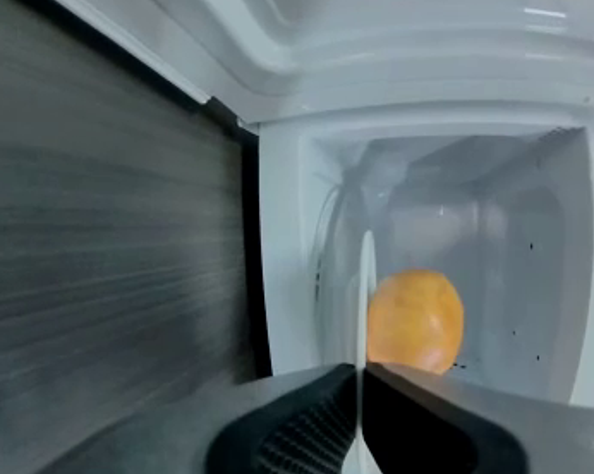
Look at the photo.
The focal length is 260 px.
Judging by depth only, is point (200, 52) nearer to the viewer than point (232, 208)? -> Yes.
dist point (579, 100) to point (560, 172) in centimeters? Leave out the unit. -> 6.4
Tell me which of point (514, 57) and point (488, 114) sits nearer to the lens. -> point (514, 57)
